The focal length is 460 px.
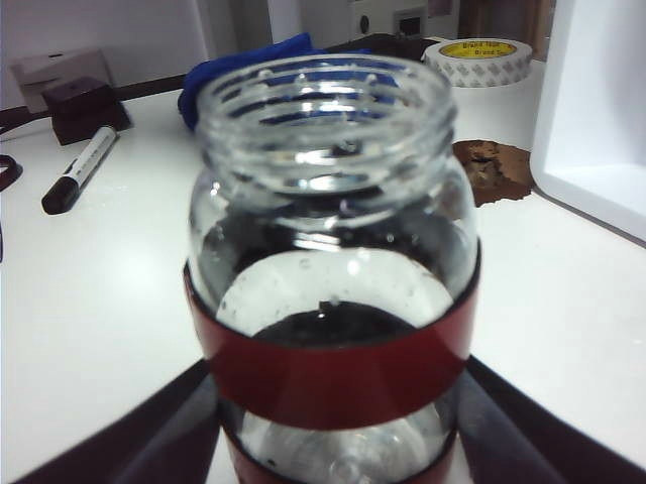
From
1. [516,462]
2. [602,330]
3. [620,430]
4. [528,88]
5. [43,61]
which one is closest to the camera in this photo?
[516,462]

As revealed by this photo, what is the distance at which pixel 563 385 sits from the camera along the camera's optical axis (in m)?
0.177

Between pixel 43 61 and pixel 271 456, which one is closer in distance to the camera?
pixel 271 456

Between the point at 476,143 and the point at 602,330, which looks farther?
the point at 476,143

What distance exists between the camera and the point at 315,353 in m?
0.070

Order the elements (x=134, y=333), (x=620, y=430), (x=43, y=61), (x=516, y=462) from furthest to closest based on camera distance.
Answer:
(x=43, y=61) > (x=134, y=333) > (x=620, y=430) > (x=516, y=462)

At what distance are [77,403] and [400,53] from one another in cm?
51.6

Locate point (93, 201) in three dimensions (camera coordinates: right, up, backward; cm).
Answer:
(-17.5, 3.0, -34.3)

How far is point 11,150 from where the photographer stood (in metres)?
0.449

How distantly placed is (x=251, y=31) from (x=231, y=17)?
0.180 metres

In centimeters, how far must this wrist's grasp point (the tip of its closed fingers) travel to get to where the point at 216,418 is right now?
1.4

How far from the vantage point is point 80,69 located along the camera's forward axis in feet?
10.233

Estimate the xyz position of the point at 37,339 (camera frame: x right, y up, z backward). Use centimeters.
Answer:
(-14.2, -4.8, -22.5)

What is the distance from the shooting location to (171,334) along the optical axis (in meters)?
0.219

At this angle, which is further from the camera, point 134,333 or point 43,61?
point 43,61

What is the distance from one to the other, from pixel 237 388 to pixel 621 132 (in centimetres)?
27.9

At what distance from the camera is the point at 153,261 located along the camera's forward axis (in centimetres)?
27.0

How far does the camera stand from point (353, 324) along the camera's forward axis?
0.071 meters

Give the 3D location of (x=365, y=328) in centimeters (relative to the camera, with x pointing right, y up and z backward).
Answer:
(0.6, -1.4, -7.1)

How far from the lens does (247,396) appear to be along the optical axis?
0.266ft

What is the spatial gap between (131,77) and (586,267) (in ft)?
12.358

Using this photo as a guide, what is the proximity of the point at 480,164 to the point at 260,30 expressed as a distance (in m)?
3.416

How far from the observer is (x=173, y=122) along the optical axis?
47.2 centimetres

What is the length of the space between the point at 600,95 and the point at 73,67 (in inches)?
139.59

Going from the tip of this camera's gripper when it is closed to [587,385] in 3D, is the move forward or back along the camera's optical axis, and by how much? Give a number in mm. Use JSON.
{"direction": "forward", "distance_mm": 80}

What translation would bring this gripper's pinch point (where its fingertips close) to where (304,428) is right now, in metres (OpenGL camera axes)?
(0.005, 0.005, 0.017)

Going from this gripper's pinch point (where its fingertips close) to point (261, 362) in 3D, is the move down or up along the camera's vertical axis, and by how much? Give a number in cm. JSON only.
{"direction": "up", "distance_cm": 1.7}
